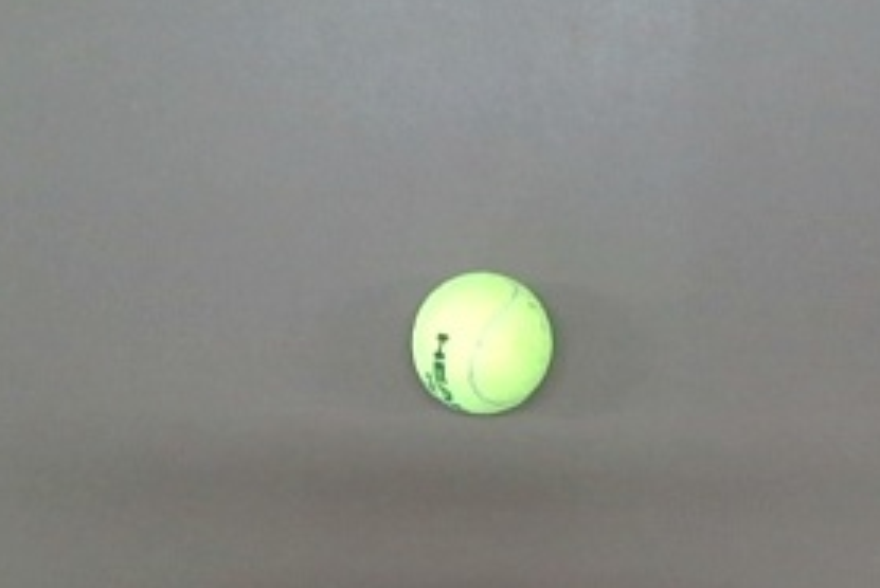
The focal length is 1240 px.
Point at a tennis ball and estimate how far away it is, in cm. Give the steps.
Pixel: (478, 332)
Edges: (482, 271), (482, 411)
Size in pixels = 411 - 271 = 140 px
True size ~ 6.5 cm
Depth = focal length * true size / size in pixels = 1240 * 6.5 / 140 = 57.6 cm
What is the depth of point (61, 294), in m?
0.608
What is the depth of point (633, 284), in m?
0.608
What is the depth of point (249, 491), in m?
0.623
